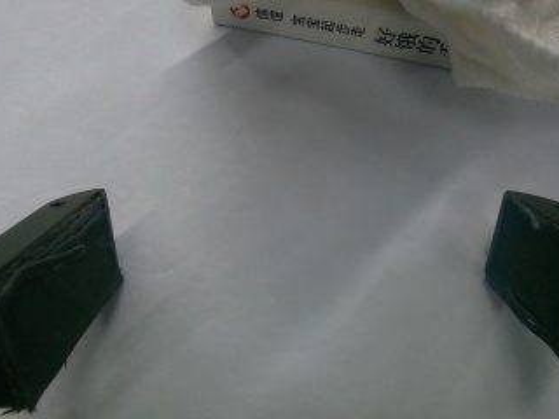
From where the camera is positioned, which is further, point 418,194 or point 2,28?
point 2,28

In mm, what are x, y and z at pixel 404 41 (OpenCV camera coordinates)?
(39, -53, 119)

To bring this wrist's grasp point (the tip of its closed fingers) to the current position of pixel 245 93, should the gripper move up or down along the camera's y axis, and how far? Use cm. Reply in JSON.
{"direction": "up", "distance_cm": 3.9}

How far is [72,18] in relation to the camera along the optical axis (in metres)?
0.131

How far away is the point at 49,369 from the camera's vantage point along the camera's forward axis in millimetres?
63

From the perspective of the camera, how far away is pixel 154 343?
90 mm

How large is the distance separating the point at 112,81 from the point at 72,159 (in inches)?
1.17

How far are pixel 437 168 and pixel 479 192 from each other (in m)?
0.013

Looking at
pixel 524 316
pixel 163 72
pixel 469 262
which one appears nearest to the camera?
pixel 524 316

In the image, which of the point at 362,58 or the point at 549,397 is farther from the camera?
the point at 362,58

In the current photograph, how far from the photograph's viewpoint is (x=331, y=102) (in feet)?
0.389

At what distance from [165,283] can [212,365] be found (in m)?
0.023

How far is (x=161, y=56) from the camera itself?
12.4 cm

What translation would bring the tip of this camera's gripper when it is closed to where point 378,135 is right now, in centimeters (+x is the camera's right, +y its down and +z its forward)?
(2.0, -2.4, 0.2)

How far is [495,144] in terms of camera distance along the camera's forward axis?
0.372ft

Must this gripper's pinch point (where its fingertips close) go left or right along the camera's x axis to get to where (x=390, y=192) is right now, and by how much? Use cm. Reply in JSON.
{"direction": "right", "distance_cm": 2.2}

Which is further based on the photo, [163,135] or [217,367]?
[163,135]

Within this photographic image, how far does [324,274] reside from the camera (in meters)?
0.097

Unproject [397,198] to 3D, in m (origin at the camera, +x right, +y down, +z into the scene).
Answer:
(0.033, -0.003, 0.106)

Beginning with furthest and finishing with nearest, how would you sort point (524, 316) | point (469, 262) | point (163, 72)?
point (163, 72), point (469, 262), point (524, 316)

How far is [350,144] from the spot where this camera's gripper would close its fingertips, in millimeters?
24

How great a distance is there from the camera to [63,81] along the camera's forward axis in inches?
4.73

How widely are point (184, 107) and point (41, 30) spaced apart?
0.201 ft

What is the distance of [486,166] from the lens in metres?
0.110

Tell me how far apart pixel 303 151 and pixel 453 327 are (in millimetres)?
61

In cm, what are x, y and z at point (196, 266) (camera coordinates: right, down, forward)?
(-2.1, 1.5, 9.8)
